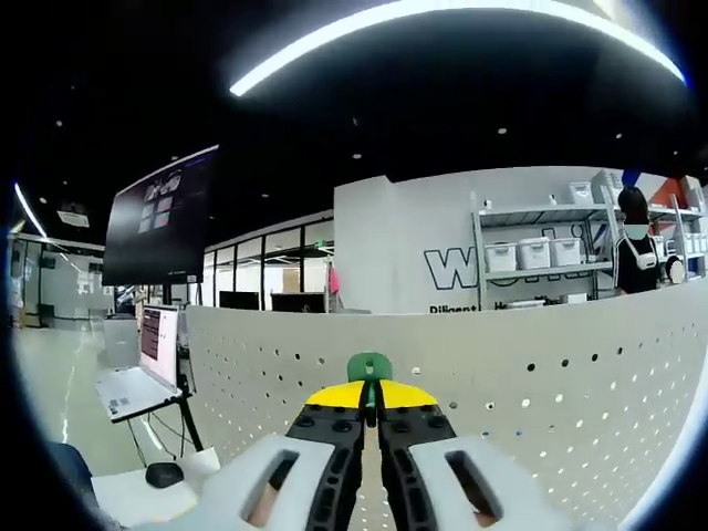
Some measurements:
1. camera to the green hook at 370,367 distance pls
~12.1 centimeters
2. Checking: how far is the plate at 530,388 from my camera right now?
~11.1 centimeters
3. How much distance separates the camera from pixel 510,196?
~222.8 centimeters
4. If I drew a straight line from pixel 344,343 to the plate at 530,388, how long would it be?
~13.8 centimeters
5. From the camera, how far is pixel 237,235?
~459.3 centimeters
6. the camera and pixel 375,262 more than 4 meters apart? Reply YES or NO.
NO
